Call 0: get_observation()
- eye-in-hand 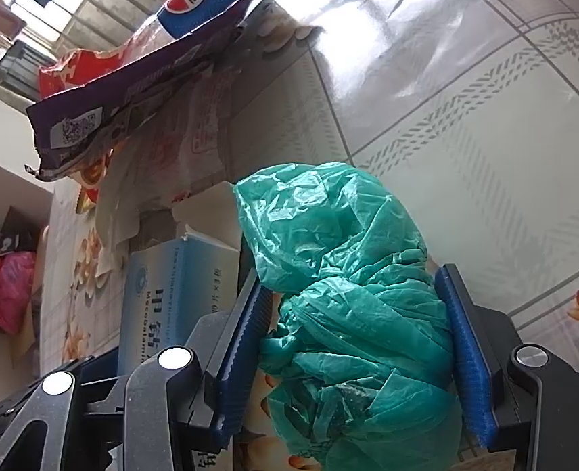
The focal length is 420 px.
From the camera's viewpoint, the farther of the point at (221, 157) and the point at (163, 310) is the point at (221, 157).
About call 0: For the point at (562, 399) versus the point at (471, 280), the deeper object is the point at (471, 280).
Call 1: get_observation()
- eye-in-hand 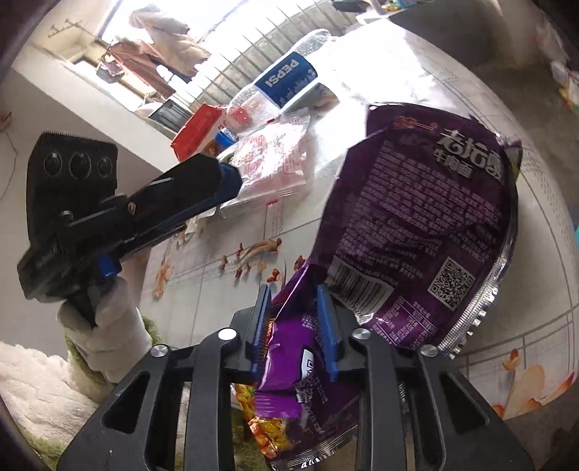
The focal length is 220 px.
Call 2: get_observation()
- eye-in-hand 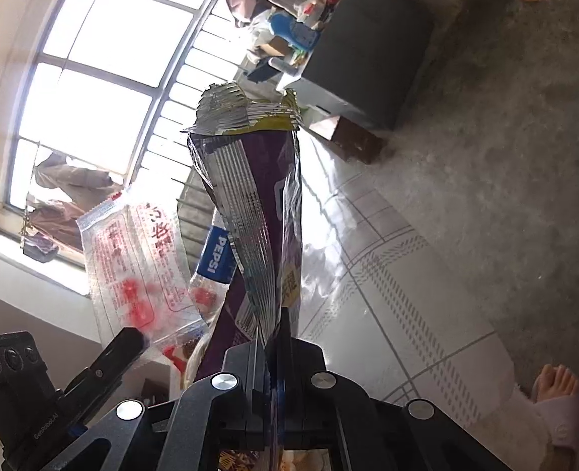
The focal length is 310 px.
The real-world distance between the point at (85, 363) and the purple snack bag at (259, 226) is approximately 170 cm.
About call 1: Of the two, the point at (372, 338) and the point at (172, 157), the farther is the point at (172, 157).
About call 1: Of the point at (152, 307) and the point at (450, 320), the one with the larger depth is the point at (152, 307).
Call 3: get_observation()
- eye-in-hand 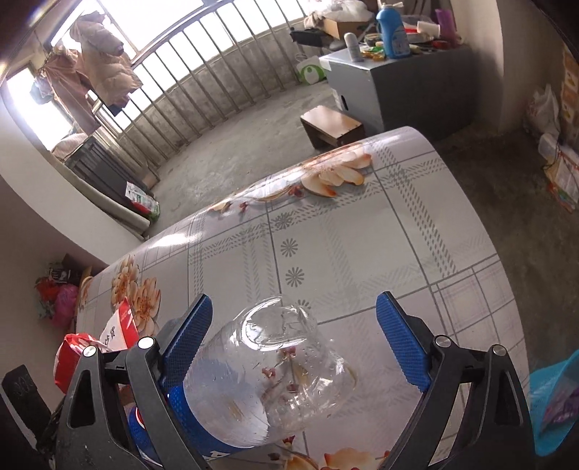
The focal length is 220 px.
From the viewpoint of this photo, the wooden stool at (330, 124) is 77 cm away.
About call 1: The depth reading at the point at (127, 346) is 12 cm.
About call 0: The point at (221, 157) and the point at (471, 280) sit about 19 cm from each other.
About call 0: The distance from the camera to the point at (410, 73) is 18 cm.
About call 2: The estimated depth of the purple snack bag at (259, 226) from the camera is 9 cm.
